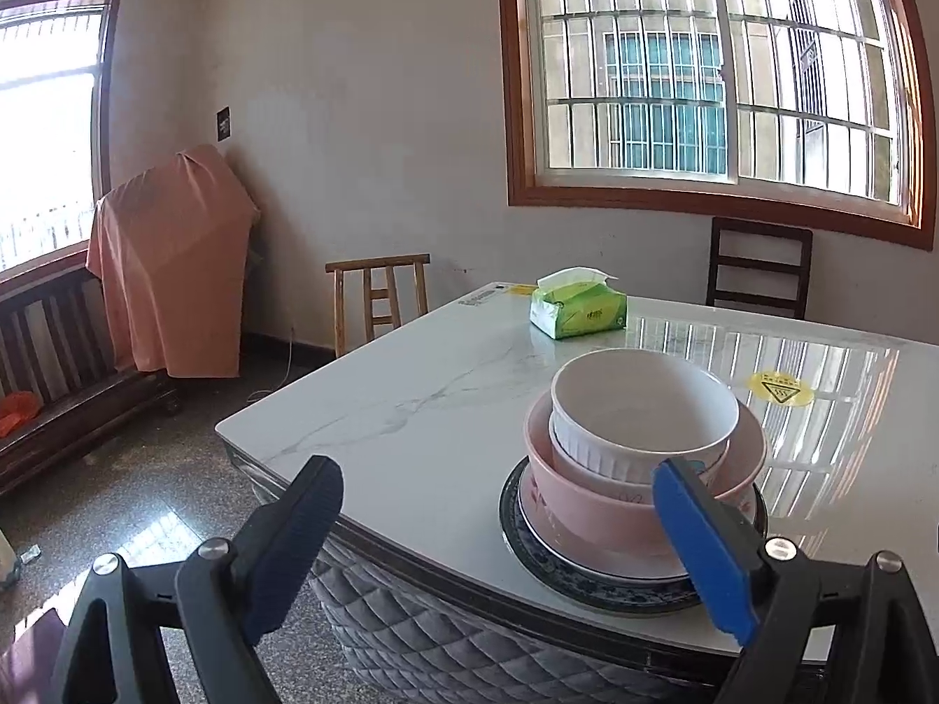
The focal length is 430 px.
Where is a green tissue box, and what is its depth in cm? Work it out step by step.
Pixel: (577, 312)
Opposite edges: (529, 309), (624, 293)
Apparent size = √((624 − 529)² + (309 − 293)²) = 96 px
Physical size ≈ 15.6 cm
Distance from the camera = focal length × physical size / apparent size = 430 × 15.6 / 96 = 69.9 cm
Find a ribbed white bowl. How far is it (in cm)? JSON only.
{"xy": [644, 405], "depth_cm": 27.3}
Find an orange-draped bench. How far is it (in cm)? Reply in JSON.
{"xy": [168, 266], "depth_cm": 154.6}
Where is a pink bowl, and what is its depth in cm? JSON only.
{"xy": [574, 507], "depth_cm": 21.1}
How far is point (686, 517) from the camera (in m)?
0.088
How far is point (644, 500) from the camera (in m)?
0.202
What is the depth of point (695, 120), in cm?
126.9
